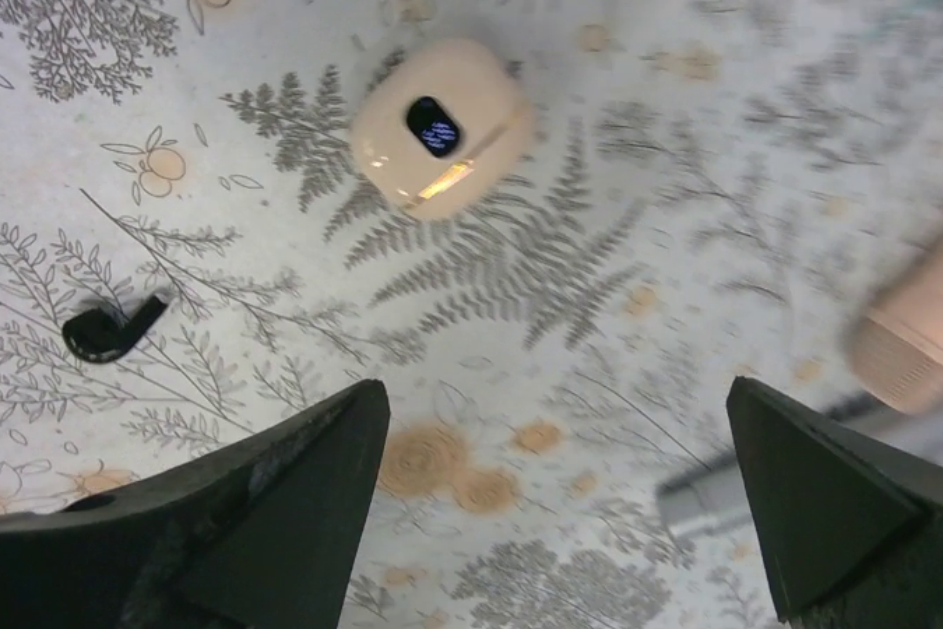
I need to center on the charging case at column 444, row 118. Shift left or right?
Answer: left
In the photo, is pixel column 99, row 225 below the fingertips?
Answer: No
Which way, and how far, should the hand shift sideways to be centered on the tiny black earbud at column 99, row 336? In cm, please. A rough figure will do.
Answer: 15 to the left
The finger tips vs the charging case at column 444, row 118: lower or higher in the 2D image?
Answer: Lower
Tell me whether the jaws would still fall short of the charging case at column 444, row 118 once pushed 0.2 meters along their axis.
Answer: No
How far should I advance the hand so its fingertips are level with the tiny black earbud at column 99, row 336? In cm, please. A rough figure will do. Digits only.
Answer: 4
